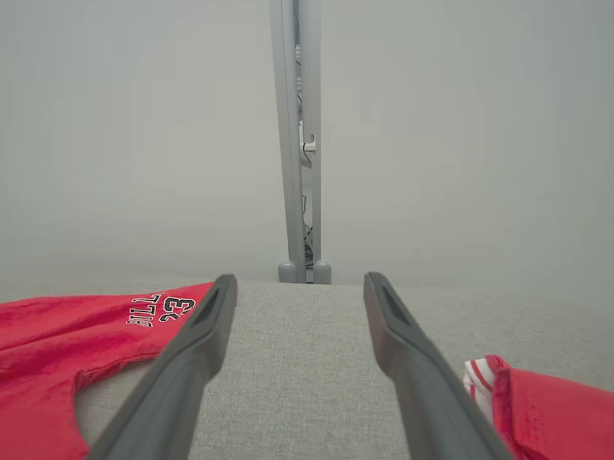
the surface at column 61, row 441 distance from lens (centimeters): 18
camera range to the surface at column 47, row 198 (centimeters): 68
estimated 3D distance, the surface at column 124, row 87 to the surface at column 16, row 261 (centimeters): 56
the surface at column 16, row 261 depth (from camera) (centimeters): 76
